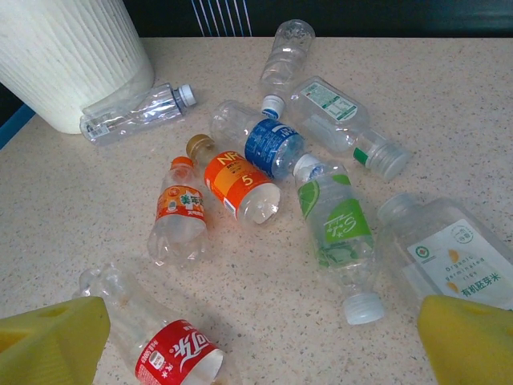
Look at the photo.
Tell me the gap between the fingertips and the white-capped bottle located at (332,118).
0.313 meters.
